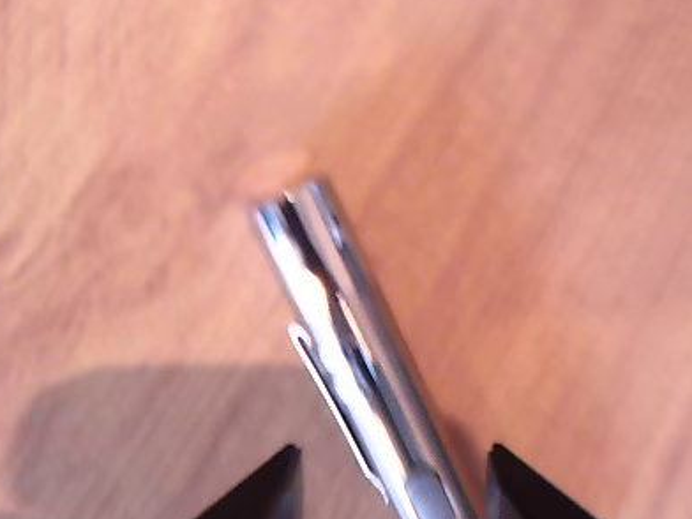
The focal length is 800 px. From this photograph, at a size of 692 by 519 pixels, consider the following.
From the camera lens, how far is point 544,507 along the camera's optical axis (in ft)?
0.343

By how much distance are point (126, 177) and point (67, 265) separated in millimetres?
20

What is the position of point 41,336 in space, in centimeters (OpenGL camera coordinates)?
(-5.8, -1.5, -15.5)

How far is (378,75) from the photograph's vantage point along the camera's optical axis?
15.6 cm

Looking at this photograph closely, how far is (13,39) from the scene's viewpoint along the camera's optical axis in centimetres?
14.7

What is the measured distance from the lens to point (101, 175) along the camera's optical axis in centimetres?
15.2

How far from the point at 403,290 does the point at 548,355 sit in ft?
0.116

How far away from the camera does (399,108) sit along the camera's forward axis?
0.158 metres

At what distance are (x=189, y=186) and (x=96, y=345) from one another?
3.6 centimetres

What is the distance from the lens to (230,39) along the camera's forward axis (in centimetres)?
15.2

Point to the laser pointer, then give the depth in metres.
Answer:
(371, 389), 0.149 metres

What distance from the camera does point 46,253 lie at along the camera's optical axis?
15.3 cm

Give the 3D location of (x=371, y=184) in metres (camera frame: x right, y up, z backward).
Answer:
(0.005, 0.015, -0.159)

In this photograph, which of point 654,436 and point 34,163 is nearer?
point 34,163

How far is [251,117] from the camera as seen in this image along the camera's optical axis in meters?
0.154

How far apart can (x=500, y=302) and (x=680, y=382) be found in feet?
0.153
